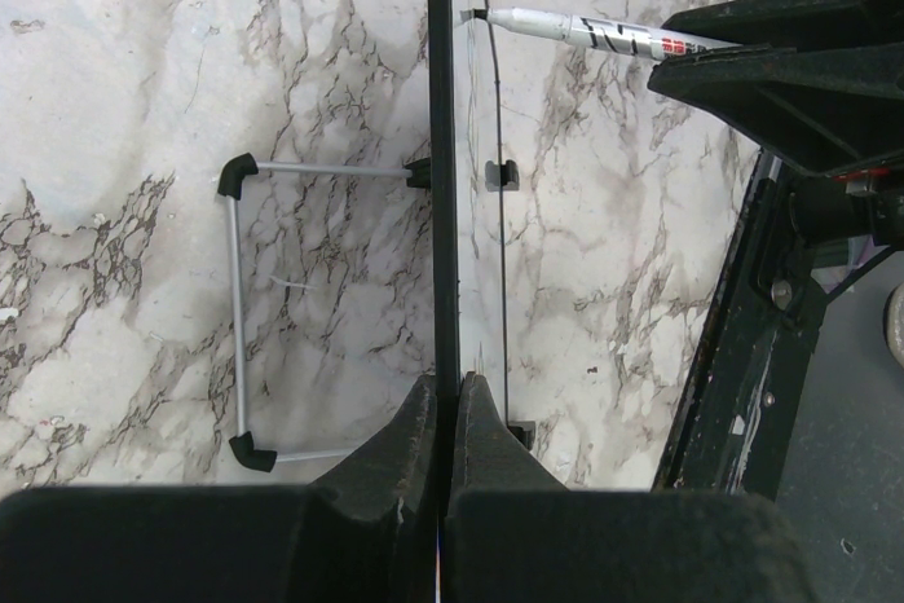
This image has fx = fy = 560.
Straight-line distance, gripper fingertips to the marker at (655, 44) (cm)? The distance from the fingertips to the marker at (655, 44) is 14.1 cm.
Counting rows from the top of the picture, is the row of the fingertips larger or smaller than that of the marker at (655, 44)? The row number is larger for the fingertips.
